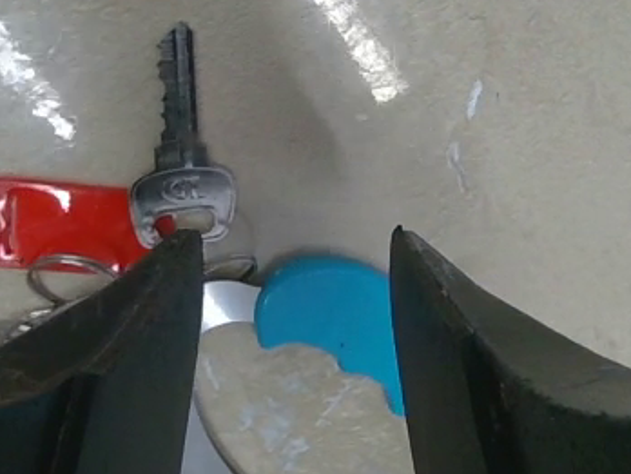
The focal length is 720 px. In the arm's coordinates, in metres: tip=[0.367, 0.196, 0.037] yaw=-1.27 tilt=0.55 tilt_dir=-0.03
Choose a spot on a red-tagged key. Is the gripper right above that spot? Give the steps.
Red-tagged key: at (15, 220)
Spot straight below the gripper: (273, 193)
Gap right in the image ≈ -0.060 m
Gap up in the image ≈ -0.002 m
Image right, in the arm's axes = (cos(yaw), sin(yaw)) = (cos(-1.27), sin(-1.27)) = (0.296, -0.955)
Image up, in the arm's axes = (-sin(yaw), cos(yaw)) = (0.955, 0.296)
Move = gap right × image right + gap up × image up = -0.060 × (0.296, -0.955) + (-0.002) × (0.955, 0.296) = (-0.020, 0.057) m
New position = tip + move = (0.367, 0.196) + (-0.020, 0.057) = (0.347, 0.253) m
Length of the move = √((-0.020)² + 0.057²) = 0.060 m
Lined up (within 0.02 m)? 0.060 ≥ 0.02, so no
